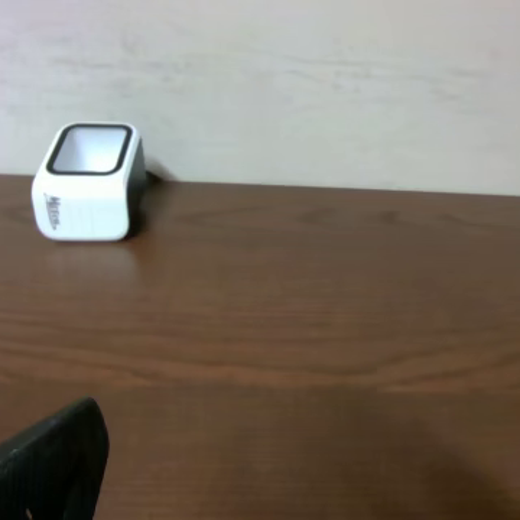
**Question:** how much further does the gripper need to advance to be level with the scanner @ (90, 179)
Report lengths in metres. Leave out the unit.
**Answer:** 0.361

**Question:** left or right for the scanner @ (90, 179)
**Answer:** left

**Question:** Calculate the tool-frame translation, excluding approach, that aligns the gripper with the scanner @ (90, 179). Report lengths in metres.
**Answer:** left by 0.227, down by 0.045

